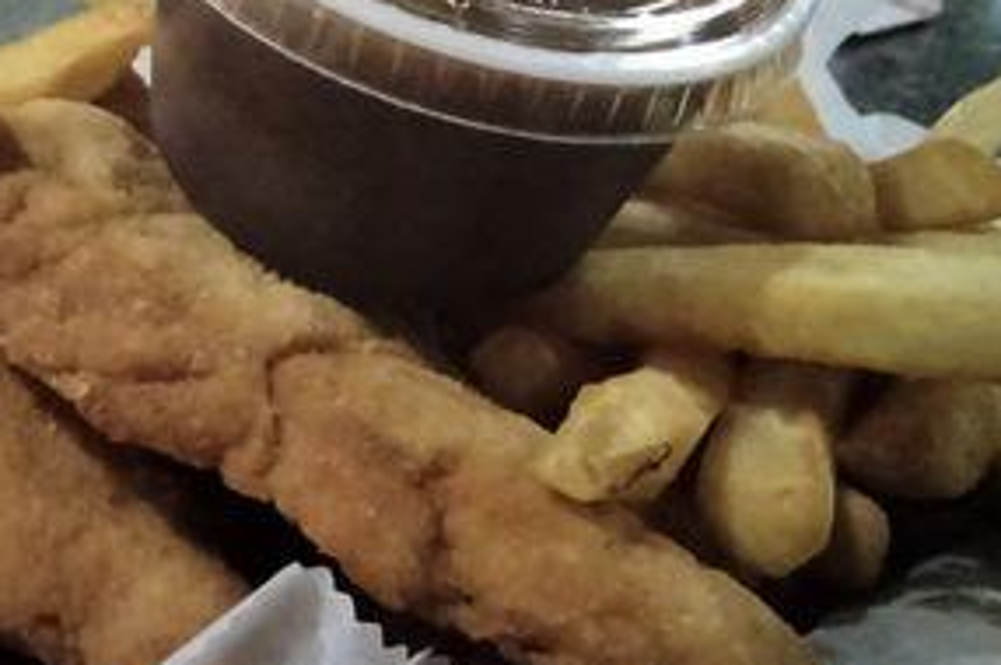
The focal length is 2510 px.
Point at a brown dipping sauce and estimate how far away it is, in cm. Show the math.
Pixel: (369, 176)
Edge pixels: (152, 99), (582, 250)
Apparent size = sqrt((582 - 152)**2 + (250 - 99)**2) = 456 px
True size ~ 4.9 cm
Depth = focal length * true size / apparent size = 2510 * 4.9 / 456 = 27.0 cm
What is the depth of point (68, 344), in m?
0.254
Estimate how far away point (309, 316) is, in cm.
25.7
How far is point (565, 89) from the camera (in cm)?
25.3
